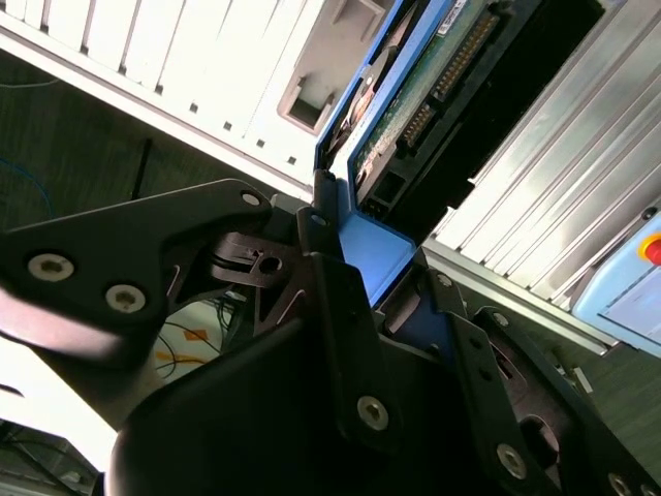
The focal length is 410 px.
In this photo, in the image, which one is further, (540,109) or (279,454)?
(540,109)

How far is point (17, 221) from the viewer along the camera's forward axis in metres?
1.478

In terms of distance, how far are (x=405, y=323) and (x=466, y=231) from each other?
0.411 meters

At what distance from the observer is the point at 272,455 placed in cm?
6.1

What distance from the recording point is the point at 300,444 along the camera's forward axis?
0.064m

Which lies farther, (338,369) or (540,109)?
(540,109)

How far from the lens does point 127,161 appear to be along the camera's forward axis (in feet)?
4.410

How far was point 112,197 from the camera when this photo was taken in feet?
4.643

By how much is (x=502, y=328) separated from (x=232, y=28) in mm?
397

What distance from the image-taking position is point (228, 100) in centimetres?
43.8

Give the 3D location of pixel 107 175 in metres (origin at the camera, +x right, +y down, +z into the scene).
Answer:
(-0.751, -0.240, 1.372)

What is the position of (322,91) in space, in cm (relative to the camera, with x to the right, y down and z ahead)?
(-0.7, -15.9, 42.0)

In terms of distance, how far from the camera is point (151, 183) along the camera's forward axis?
137.9cm

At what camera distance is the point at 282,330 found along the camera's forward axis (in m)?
0.083

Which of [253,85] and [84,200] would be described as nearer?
[253,85]

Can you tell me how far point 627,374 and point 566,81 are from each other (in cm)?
186.2

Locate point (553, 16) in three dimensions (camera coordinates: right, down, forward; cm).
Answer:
(5.5, -5.6, 9.9)

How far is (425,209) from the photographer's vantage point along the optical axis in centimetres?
13.1

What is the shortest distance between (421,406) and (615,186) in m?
0.509

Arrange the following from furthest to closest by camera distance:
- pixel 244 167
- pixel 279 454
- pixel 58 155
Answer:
1. pixel 58 155
2. pixel 244 167
3. pixel 279 454

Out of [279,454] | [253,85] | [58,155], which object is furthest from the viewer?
[58,155]

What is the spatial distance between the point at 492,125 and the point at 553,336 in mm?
1812

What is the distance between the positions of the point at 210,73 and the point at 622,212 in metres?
0.501
